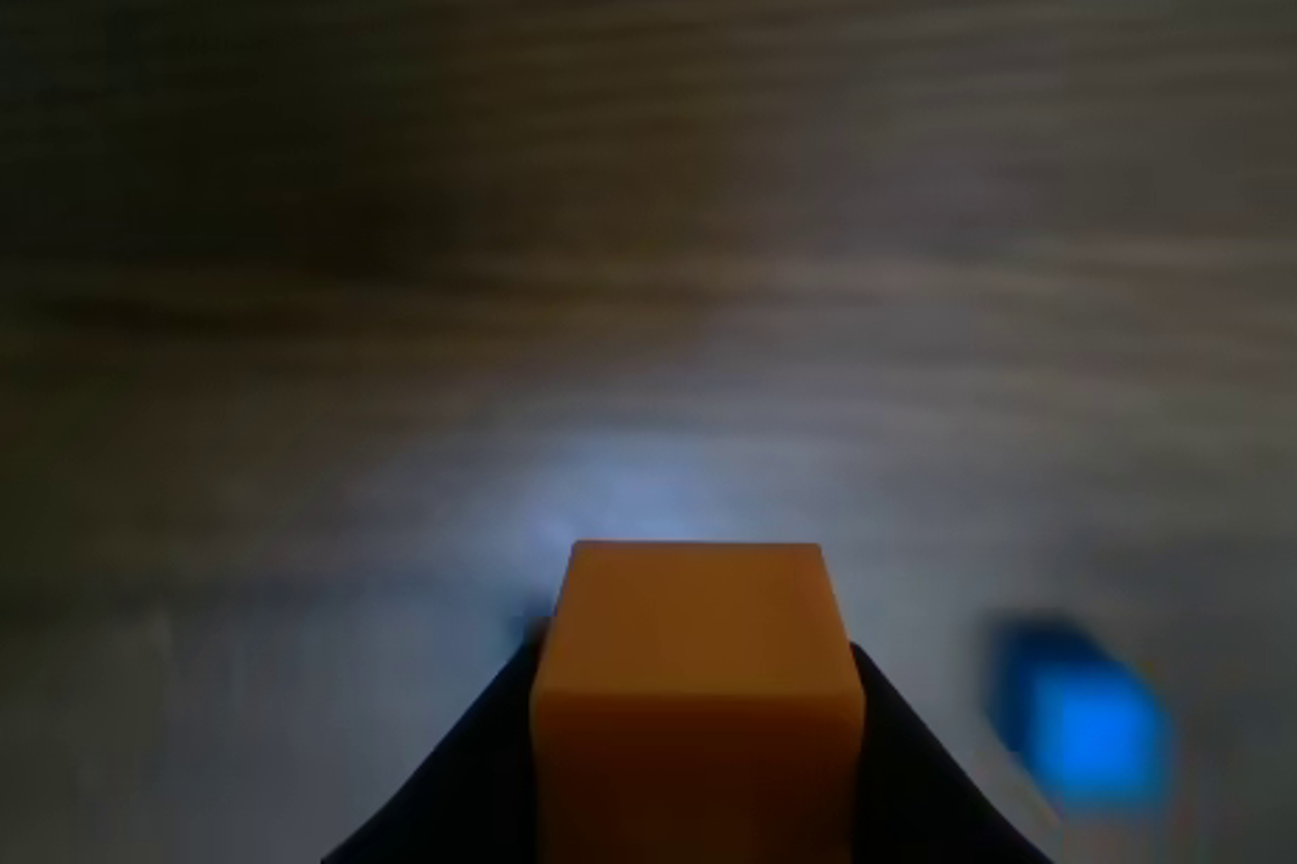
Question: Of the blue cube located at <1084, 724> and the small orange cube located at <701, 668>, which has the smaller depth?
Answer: Pretty sure it's the small orange cube.

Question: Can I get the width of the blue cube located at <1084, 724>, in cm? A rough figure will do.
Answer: Close to 3 cm.

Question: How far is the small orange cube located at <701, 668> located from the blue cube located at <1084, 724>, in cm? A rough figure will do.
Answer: ~18 cm

